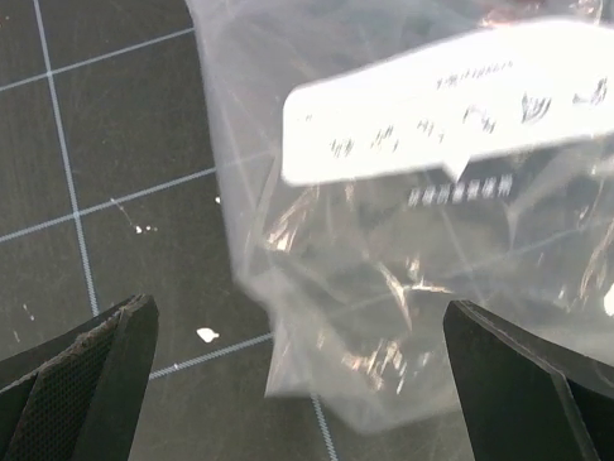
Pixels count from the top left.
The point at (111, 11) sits 14.0 inches from the camera.
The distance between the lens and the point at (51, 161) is 12.5 inches.
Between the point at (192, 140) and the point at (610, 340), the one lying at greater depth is the point at (192, 140).
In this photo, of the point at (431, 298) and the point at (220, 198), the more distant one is the point at (220, 198).
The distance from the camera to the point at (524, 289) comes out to 10.0 inches.
